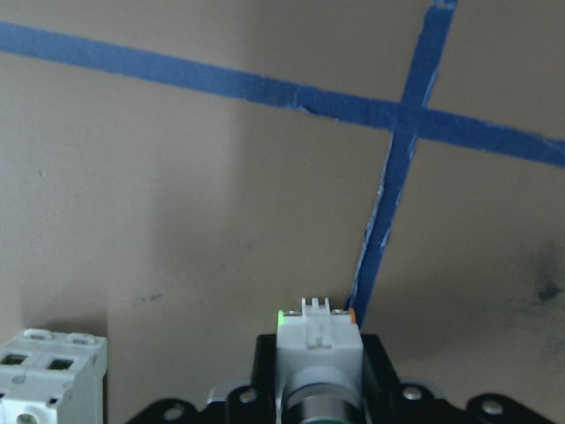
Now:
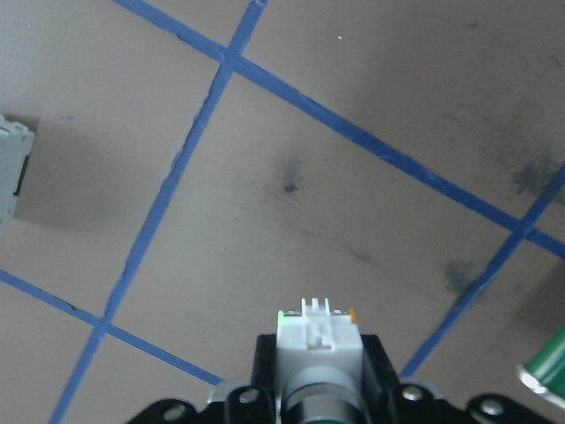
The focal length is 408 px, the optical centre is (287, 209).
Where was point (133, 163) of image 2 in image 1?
hidden
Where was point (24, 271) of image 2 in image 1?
out of view
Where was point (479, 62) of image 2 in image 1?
out of view
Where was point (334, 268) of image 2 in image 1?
out of view
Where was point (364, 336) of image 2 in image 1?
on the gripper
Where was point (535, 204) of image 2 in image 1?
out of view
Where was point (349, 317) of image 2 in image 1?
moved
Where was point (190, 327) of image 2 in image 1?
out of view
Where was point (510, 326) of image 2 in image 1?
out of view
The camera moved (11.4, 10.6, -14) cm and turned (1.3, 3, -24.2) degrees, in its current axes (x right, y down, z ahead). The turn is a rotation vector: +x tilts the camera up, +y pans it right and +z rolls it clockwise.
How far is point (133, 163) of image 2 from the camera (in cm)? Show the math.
In image 1: hidden, so can't triangulate
Depth by eye ≈ 31.8 cm
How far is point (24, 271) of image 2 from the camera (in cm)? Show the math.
In image 1: out of view, so can't triangulate
Depth by eye ≈ 34.6 cm
